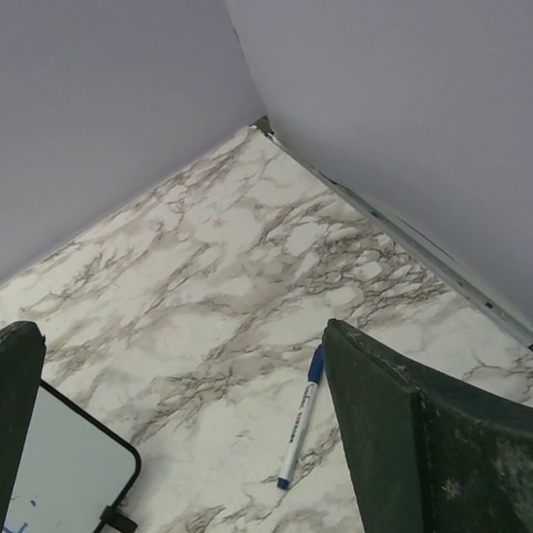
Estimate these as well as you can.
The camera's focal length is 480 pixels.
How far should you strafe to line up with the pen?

Right: 4.1 inches.

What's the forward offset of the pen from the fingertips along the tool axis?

4.0 inches.

